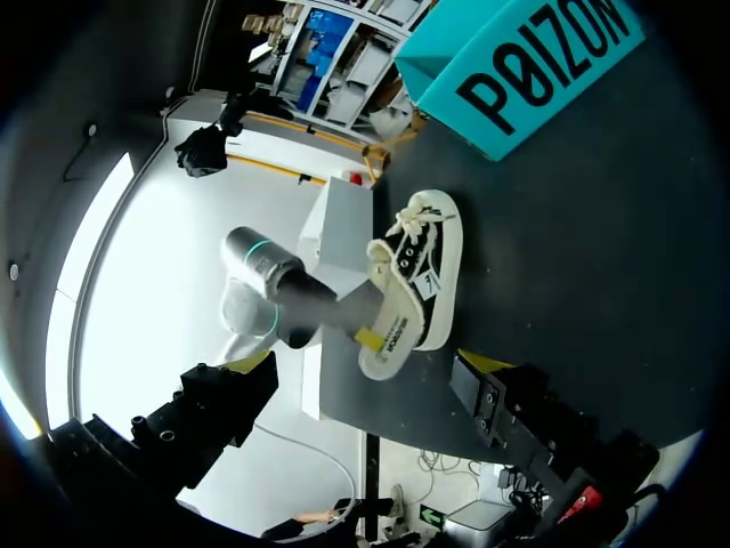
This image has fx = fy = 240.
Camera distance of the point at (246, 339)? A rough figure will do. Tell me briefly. I'd estimate 0.41 m.
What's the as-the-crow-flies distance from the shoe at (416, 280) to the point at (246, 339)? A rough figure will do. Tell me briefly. Around 0.34 m, point to point.
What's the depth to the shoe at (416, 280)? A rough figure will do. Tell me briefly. That's 0.32 m.
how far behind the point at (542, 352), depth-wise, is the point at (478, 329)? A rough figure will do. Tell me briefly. About 0.09 m.
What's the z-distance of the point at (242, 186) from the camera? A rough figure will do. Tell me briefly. It's 1.85 m away.
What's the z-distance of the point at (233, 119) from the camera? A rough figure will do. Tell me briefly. Maybe 1.53 m.
